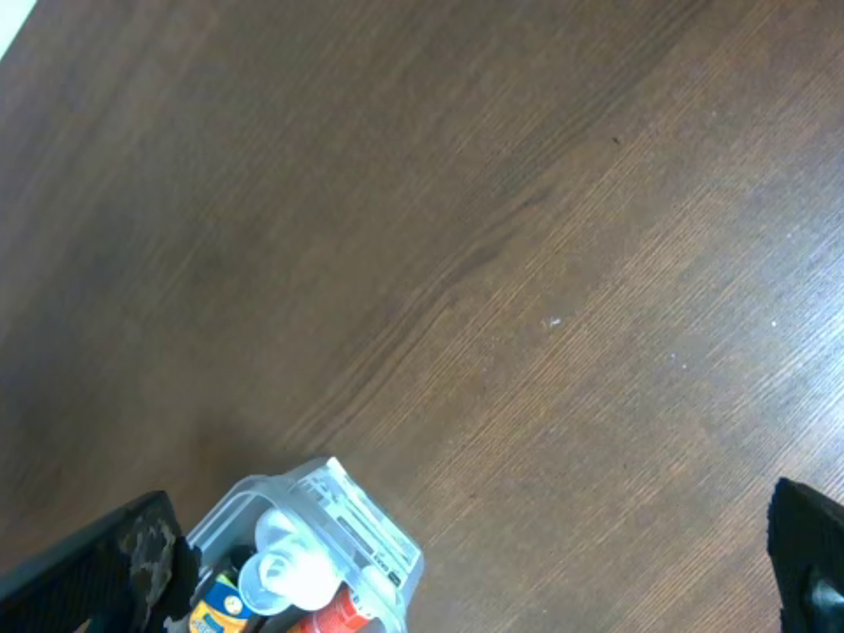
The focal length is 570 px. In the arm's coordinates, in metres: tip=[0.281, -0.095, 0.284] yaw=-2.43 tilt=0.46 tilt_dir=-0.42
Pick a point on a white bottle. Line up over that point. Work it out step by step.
White bottle: pixel (289, 577)
Spot straight below the gripper: (542, 360)
Offset right in the picture ≈ -0.148 m
Offset up in the picture ≈ -0.132 m
Picture right, in the arm's axes = (cos(yaw), sin(yaw)) = (cos(-2.43), sin(-2.43)) = (-0.757, -0.653)
Picture up, in the arm's axes = (-sin(yaw), cos(yaw)) = (0.653, -0.757)
Move = offset right × picture right + offset up × picture up = -0.148 × (-0.757, -0.653) + (-0.132) × (0.653, -0.757) = (0.026, 0.197) m
New position = tip + move = (0.281, -0.095) + (0.026, 0.197) = (0.307, 0.102) m
Distance to move = √(0.026² + 0.197²) = 0.199 m
Lined up before the move (within 0.02 m)? 0.199 ≥ 0.02, so no
